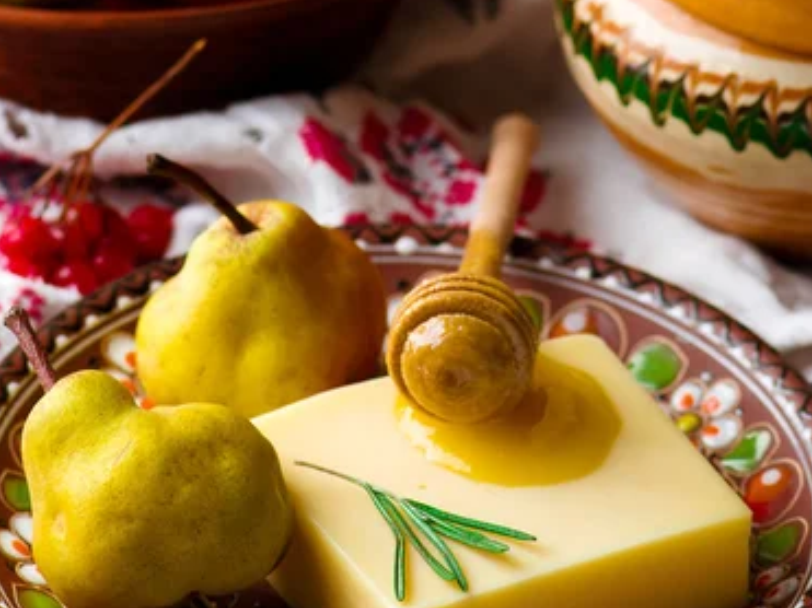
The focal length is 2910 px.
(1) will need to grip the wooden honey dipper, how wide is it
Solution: 30 millimetres
